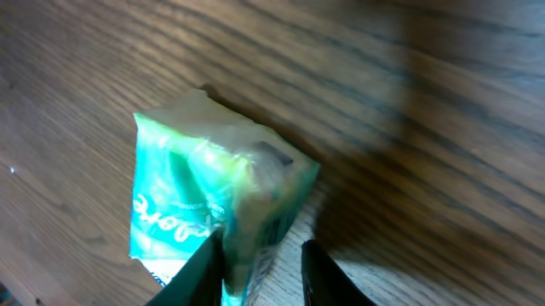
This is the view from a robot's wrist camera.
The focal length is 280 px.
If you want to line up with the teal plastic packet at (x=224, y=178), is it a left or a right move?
left
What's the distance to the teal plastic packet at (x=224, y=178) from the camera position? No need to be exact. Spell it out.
eight centimetres
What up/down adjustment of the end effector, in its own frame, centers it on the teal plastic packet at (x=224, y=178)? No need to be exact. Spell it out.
three centimetres up
